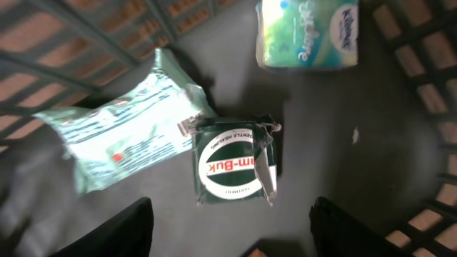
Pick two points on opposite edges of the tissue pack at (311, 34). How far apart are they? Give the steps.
Actual size ≈ 7.1 cm
Edges: (257, 34), (358, 34)
Size in pixels = 358 - 257 = 101 px
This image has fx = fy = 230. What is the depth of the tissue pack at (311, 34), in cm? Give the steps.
Depth = focal length · actual size / size in pixels = 230 · 7.1 / 101 = 16.2 cm
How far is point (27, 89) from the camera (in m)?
0.125
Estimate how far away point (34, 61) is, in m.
0.110
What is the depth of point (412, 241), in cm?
17.9
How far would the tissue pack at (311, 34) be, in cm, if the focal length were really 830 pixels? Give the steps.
Depth = focal length · actual size / size in pixels = 830 · 7.1 / 101 = 58.3 cm
